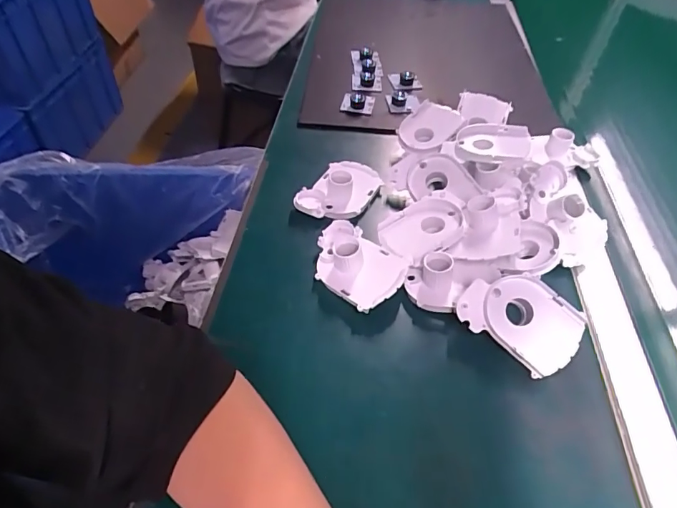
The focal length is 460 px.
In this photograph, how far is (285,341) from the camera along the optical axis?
0.412 m

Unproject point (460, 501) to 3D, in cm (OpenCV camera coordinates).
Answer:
(8.6, 17.4, 32.5)

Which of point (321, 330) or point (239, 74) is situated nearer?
point (321, 330)

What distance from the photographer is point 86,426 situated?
0.817 feet

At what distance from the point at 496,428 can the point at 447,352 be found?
0.070 metres

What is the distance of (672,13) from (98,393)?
137.5cm

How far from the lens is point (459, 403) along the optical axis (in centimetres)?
37.1

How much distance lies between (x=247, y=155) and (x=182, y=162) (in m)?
0.110

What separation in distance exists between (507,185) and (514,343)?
0.567 ft

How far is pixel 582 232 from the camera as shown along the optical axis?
43.8 centimetres

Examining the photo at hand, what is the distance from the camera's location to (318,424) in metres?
0.365

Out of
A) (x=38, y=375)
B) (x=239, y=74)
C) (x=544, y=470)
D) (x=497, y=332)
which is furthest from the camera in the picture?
(x=239, y=74)

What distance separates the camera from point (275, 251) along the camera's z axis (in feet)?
1.565

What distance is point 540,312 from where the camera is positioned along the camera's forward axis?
39.7 centimetres

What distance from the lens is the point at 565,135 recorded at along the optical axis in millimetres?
552

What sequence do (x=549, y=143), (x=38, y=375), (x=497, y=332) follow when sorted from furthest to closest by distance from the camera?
1. (x=549, y=143)
2. (x=497, y=332)
3. (x=38, y=375)

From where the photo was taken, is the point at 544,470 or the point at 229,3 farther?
the point at 229,3

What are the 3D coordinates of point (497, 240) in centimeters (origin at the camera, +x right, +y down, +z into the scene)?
(14.9, -1.2, 43.4)

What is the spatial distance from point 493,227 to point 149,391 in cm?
32.9

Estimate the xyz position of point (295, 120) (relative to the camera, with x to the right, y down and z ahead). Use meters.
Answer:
(-0.059, -0.184, 0.638)

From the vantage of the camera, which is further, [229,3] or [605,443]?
[229,3]

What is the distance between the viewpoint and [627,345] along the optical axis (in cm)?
47.7

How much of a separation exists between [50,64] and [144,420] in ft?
4.699
